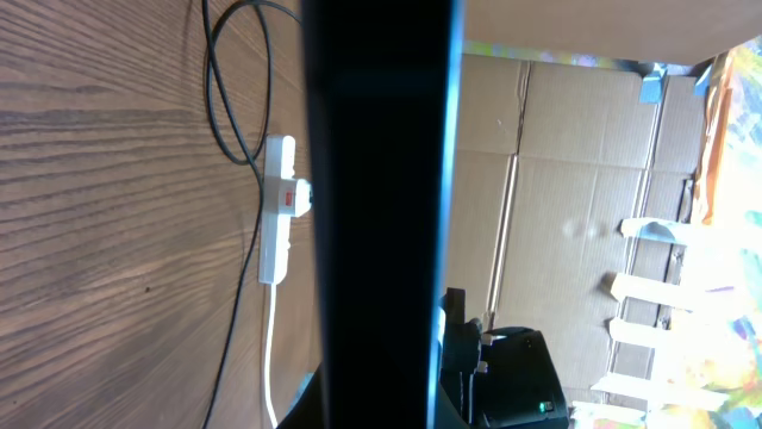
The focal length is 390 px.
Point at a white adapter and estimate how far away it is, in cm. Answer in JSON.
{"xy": [287, 190], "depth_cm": 50.4}
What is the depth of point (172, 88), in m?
0.296
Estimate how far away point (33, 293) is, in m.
0.199
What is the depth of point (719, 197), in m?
0.869
